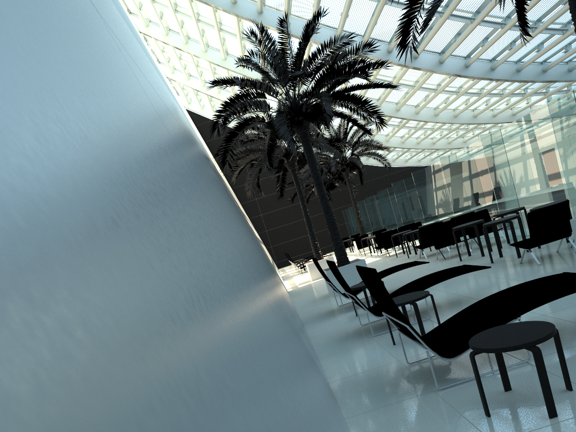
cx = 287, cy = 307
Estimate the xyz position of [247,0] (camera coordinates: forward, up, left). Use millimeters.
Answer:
(17295, 10826, 1418)

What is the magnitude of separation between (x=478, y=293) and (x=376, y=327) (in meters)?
1.62

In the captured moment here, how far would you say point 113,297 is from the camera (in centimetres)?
54

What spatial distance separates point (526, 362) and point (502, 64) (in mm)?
17435

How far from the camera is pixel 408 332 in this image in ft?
14.9

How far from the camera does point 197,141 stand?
34.8 ft

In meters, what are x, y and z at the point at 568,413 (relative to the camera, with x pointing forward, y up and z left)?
(3.12, -0.67, -1.79)

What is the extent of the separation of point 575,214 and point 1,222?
34.5 feet

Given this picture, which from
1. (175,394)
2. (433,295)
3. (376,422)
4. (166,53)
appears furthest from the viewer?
(166,53)

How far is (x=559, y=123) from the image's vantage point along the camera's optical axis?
893 cm

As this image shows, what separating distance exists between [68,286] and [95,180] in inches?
13.9

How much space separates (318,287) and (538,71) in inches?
460

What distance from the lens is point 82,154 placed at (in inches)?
29.5

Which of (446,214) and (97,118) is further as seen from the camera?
(446,214)

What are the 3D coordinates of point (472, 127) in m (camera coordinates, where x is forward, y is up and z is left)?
(26.38, 9.64, -9.91)

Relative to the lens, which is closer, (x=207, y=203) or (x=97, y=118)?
(x=97, y=118)

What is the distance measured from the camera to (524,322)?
11.6 feet

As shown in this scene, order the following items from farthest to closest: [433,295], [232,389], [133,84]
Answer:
[433,295], [133,84], [232,389]

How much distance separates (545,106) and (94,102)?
10.9 m

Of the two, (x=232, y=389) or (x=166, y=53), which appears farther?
(x=166, y=53)

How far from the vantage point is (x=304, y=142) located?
12.1 meters

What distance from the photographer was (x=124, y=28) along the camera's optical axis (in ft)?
18.1

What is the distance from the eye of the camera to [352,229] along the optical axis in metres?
34.4
